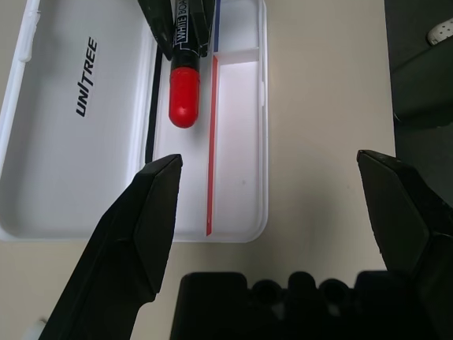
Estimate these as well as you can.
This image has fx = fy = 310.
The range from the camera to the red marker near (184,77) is 18.8 centimetres.
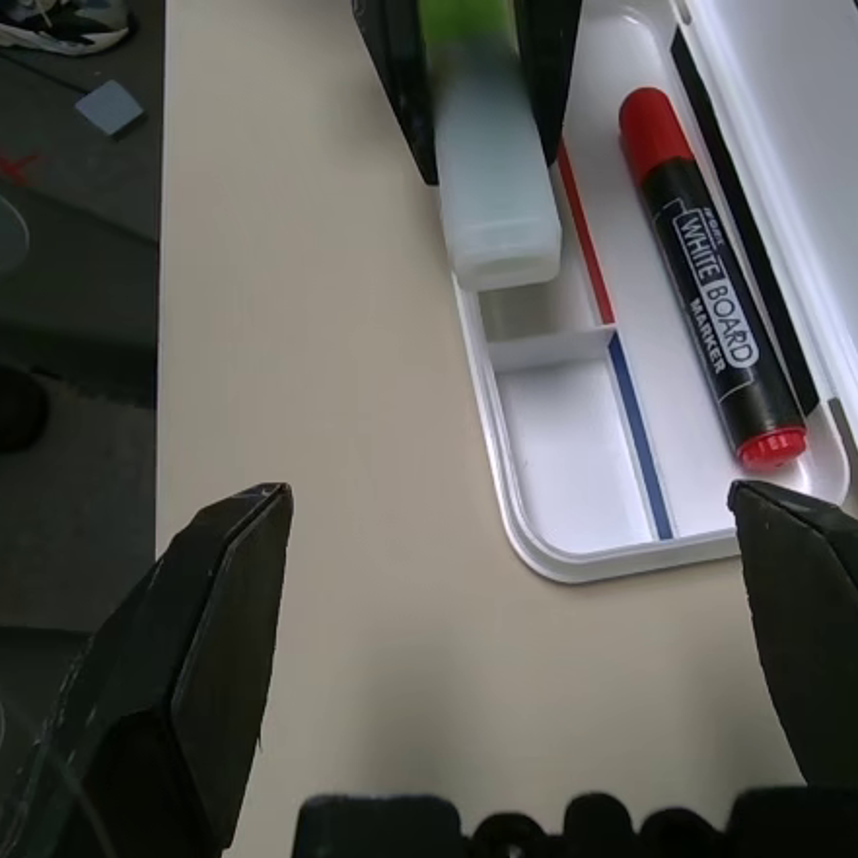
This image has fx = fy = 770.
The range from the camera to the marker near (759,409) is 19.4 centimetres.
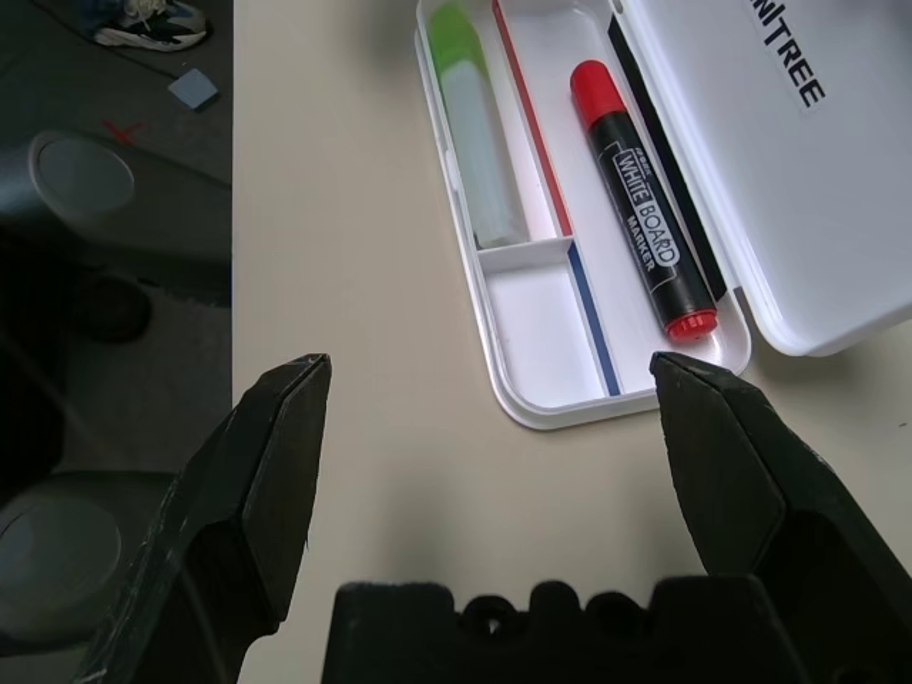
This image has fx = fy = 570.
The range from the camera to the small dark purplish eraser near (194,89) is 118.2 centimetres.
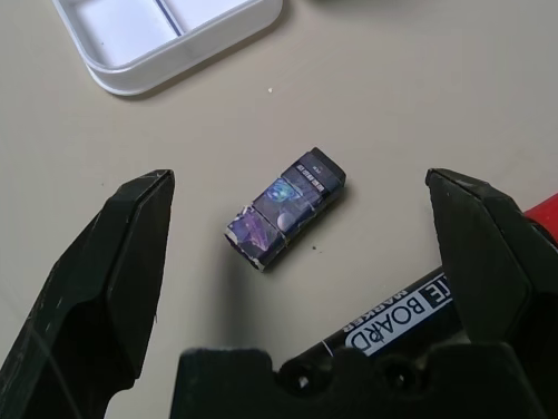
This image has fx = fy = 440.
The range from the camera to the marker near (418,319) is 12.3 centimetres.
